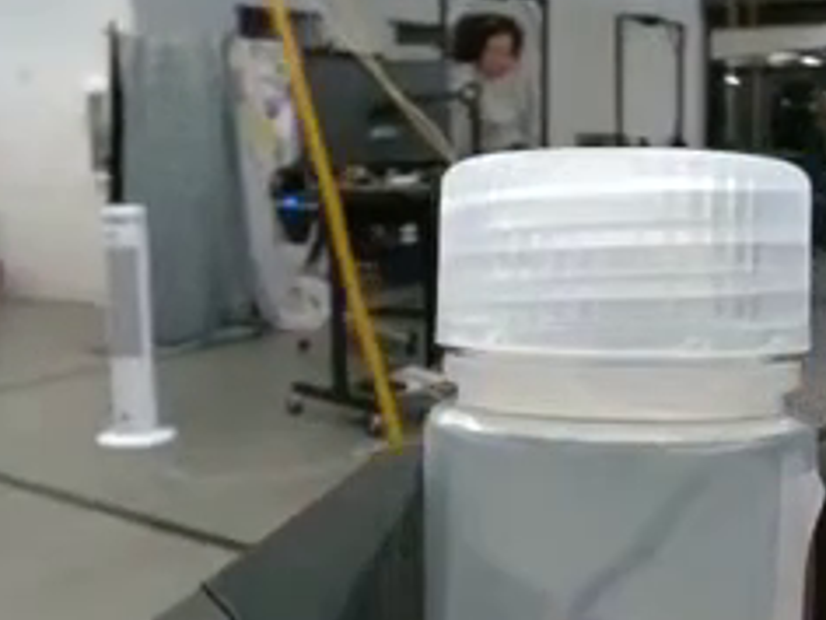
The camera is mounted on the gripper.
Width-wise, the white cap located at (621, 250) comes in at 17 millimeters.
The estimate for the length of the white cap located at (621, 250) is 32 millimeters.
